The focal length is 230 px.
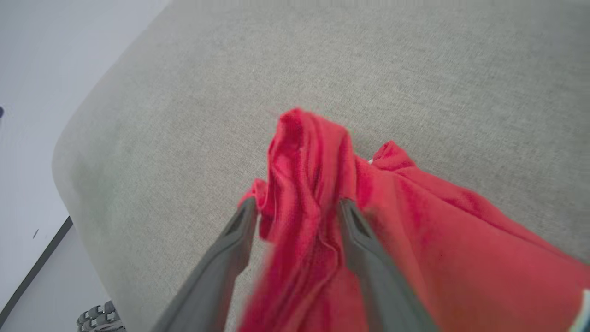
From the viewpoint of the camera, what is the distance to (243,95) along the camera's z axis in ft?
0.787

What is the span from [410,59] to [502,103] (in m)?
0.078

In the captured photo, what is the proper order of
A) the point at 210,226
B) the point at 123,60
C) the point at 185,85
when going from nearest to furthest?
the point at 210,226
the point at 185,85
the point at 123,60

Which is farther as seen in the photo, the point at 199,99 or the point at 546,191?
the point at 199,99

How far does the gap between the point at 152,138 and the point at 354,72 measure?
232mm

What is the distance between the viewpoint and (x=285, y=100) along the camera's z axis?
218 mm

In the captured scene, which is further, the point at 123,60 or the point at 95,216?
the point at 123,60

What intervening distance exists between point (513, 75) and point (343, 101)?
5.10 inches

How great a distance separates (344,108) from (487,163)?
0.108 metres

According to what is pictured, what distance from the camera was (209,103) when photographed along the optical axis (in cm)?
25.2

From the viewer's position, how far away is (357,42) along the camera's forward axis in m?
0.226

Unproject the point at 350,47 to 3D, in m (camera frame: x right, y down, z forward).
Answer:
(0.056, -0.119, 0.225)

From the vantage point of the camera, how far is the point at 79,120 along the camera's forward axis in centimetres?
35.3

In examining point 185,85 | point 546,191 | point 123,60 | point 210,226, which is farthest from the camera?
point 123,60

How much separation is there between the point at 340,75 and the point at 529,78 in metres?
0.144

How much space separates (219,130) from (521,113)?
0.247 meters

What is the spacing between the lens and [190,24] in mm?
361

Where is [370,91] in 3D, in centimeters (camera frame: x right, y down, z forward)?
(6.5, -6.4, 19.4)

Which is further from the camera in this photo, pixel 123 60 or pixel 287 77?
pixel 123 60

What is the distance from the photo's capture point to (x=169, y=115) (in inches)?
10.49

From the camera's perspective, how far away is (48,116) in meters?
0.420

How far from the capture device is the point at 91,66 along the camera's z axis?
0.456 metres

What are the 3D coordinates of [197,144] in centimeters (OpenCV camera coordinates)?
(-9.9, -2.3, 23.2)
